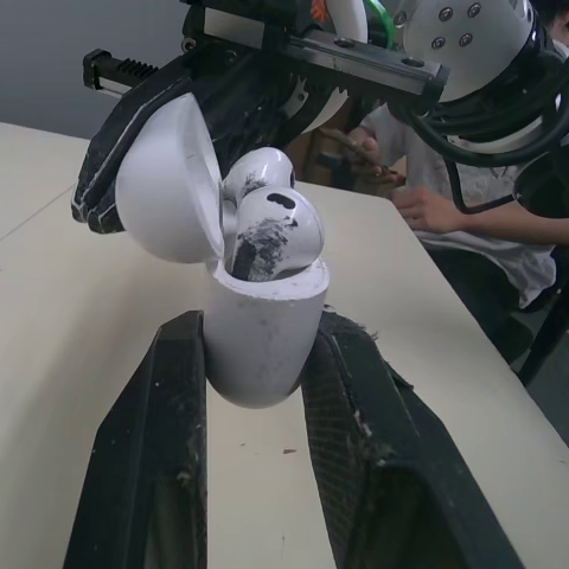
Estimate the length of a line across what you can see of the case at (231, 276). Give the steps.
Actual span ≈ 4.6 cm
Opposite edges: (130, 148), (302, 366)
Span in the image = √((302 − 130)² + (366 − 148)²) = 278 px
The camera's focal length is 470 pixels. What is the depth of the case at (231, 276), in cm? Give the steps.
Depth = focal length × actual span ÷ span in the image = 470 × 4.6 ÷ 278 = 7.8 cm
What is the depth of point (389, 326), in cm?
34.3
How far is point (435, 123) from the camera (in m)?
0.238
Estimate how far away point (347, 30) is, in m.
0.151
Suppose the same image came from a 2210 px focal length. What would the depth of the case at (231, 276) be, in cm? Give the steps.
Depth = focal length × actual span ÷ span in the image = 2210 × 4.6 ÷ 278 = 36.6 cm
